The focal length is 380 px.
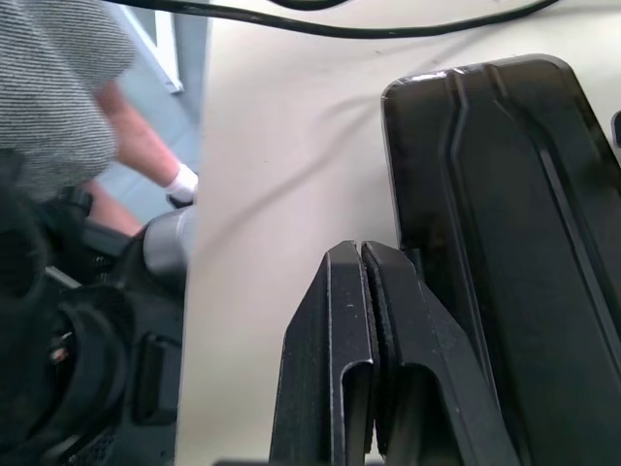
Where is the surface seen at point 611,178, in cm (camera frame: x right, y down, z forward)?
(9.1, -1.6, 11.3)

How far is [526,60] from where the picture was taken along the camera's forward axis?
14.2 cm

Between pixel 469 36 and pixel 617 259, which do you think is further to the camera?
pixel 469 36

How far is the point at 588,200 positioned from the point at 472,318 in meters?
0.051

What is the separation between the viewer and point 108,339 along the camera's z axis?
228 mm

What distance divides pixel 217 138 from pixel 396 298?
176 millimetres

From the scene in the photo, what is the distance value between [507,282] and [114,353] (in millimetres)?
218

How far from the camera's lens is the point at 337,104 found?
0.206 meters

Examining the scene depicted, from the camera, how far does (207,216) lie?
0.196 m

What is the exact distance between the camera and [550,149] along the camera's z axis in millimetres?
122

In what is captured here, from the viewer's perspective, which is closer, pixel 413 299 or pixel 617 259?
pixel 413 299

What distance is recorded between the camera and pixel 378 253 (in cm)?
8.0

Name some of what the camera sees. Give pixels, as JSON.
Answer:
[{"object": "person", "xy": [58, 87]}]

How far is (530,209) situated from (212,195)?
0.146 m

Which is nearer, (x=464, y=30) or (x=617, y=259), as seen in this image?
(x=617, y=259)

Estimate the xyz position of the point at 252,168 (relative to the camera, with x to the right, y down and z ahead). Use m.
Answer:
(-0.028, -0.034, 0.202)

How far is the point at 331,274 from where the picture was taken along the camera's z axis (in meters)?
0.074

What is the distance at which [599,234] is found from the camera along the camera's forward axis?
0.345 ft
